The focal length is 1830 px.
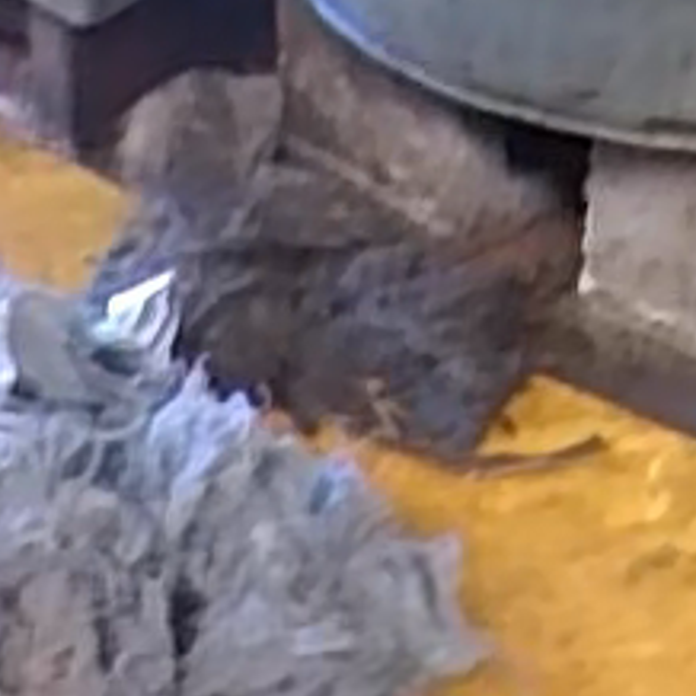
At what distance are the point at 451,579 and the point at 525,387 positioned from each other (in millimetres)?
178

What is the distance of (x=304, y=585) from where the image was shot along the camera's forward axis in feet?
3.001

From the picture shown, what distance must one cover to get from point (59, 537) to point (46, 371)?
18.6 cm

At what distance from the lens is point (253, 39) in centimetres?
135.7

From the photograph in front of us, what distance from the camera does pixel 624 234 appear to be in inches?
45.99

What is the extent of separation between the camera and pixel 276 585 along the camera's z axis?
883mm

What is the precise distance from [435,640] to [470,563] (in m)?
0.071

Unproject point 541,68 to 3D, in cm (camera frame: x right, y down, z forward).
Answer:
(11.0, -16.0, 103.8)

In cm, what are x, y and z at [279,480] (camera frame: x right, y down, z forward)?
(-3.3, 6.5, 91.2)

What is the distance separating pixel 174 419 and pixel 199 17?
510mm

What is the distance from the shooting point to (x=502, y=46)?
104.5 cm

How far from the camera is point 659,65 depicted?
3.334 feet

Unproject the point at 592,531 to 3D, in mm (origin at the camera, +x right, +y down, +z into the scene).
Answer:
(140, 105, 1049)

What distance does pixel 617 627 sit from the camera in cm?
99.8

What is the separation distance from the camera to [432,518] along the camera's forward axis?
1064 mm

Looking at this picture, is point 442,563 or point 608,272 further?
point 608,272

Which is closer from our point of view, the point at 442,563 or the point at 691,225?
the point at 442,563

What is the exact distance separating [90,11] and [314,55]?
186 millimetres

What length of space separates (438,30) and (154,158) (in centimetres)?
33.4

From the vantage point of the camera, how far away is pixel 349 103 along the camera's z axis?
48.96 inches
